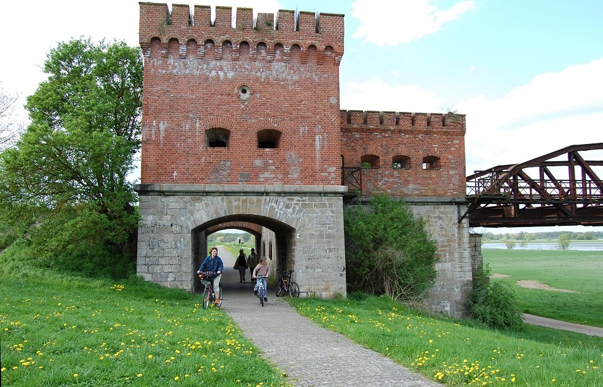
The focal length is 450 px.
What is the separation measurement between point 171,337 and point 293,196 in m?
7.19

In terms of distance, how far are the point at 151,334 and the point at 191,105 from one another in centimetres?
817

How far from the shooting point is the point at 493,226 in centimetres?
1797

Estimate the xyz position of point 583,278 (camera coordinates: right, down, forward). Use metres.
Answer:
(26.48, 7.99, 42.03)

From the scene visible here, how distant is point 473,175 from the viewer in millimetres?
16938

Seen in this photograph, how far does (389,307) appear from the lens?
43.0 ft

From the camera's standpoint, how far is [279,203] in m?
13.7

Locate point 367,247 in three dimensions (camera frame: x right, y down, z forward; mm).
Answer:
(2243, 1836, 15156)

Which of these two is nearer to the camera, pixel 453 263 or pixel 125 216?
pixel 125 216

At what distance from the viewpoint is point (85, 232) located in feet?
40.9

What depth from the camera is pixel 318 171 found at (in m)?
14.0

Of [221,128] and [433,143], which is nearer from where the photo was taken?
[221,128]

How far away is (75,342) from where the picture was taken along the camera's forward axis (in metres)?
6.39

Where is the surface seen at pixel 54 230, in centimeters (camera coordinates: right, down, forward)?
(-691, 103, 1251)

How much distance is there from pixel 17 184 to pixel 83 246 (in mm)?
2450

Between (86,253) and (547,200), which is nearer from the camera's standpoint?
(86,253)

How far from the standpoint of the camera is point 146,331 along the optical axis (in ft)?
24.8

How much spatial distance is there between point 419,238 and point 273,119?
660 cm

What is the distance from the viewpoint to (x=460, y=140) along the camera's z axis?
691 inches

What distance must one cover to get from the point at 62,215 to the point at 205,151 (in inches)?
175

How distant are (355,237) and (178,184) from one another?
6059mm
